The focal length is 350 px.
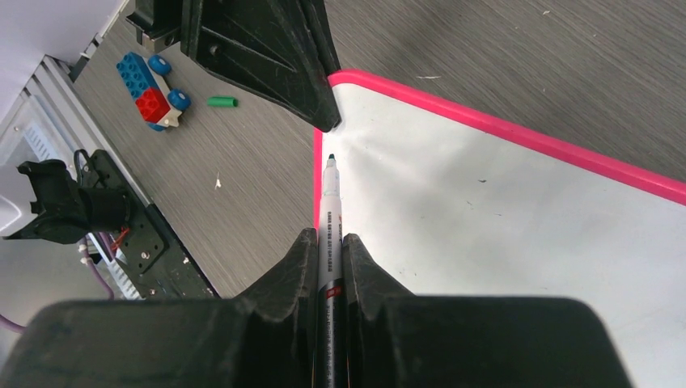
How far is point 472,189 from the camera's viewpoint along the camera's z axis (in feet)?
0.561

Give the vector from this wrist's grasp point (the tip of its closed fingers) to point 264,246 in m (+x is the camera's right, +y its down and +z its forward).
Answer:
(-0.089, 0.043, 0.290)

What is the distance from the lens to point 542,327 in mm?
34

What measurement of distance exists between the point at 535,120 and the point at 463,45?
0.350 ft

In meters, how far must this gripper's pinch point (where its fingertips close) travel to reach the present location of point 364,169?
0.059

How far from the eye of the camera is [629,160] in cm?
31.3

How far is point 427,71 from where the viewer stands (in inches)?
14.74

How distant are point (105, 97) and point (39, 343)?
0.630 m

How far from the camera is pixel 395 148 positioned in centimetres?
17.9

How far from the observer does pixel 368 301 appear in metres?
0.078

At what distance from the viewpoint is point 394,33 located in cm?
38.7

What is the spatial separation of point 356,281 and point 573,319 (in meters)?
0.062

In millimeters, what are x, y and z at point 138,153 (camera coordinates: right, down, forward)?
(-295, -67, 514)

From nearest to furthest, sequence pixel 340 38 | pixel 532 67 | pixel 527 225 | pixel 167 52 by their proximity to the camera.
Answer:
pixel 527 225 < pixel 532 67 < pixel 340 38 < pixel 167 52

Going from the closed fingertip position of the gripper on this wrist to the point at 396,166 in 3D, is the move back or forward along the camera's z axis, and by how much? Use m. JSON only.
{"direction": "forward", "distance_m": 0.035}

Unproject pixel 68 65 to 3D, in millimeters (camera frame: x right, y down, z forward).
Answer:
(-477, -235, 610)

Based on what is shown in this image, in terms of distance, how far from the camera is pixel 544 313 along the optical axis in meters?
0.035

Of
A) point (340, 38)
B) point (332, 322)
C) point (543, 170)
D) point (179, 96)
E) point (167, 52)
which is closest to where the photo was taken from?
point (332, 322)

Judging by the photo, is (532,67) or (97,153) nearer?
(532,67)

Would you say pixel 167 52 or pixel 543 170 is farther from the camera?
pixel 167 52

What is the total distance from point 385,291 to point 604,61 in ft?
1.192

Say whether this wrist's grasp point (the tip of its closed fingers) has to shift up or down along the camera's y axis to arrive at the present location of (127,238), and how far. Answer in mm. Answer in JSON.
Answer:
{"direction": "down", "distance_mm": 40}

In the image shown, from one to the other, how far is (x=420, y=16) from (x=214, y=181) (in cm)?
32.1

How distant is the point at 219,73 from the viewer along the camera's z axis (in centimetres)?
18.4

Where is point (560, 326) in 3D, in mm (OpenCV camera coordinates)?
(22, 13, 34)

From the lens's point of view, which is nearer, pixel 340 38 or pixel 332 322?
pixel 332 322

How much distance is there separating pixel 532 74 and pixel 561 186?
0.242m
